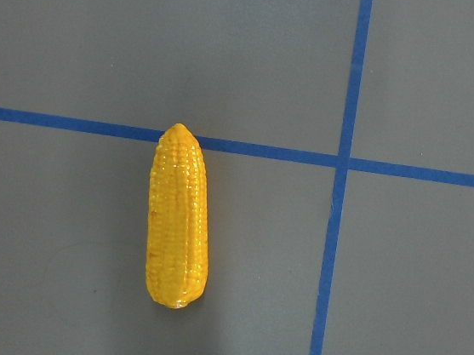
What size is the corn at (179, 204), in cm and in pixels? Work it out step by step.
True span ≈ 13.4 cm
Endpoints: (175, 307), (183, 125)
Span in pixels = sqrt((183 - 175)^2 + (307 - 125)^2) = 182 px
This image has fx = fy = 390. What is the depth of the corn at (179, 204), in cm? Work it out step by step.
Distance from the camera = focal length * true span / span in pixels = 390 * 13.4 / 182 = 28.7 cm
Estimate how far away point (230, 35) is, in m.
0.32
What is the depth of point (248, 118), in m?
0.32
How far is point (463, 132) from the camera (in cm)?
32.7
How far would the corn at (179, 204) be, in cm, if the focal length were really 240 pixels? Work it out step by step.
Distance from the camera = focal length * true span / span in pixels = 240 * 13.4 / 182 = 17.7 cm
